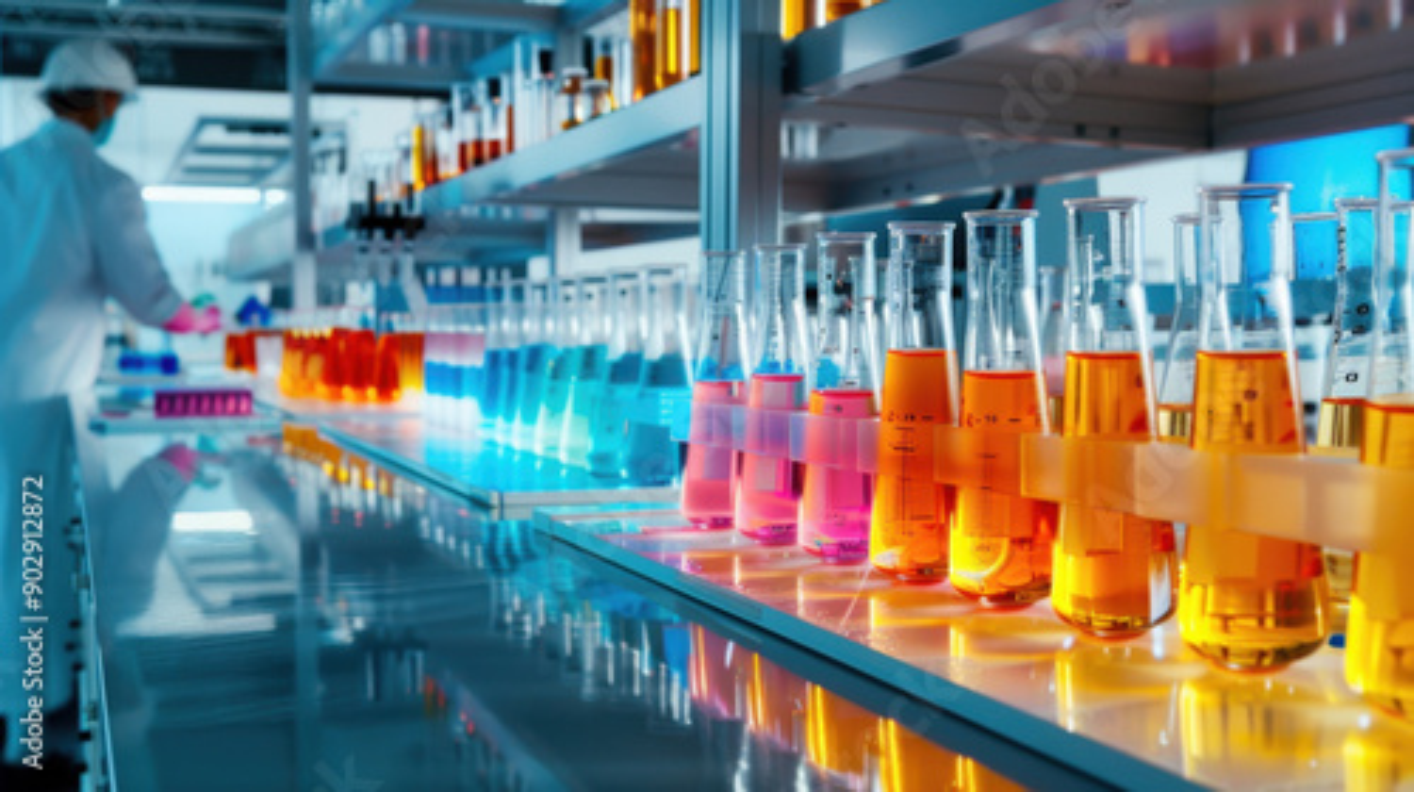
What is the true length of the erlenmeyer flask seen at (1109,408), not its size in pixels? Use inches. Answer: Around 7.6 inches
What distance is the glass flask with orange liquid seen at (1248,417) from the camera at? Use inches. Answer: Around 33.0 inches
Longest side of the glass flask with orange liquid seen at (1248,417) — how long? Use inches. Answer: Around 7.8 inches
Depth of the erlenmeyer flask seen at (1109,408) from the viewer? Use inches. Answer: Around 35.6 inches
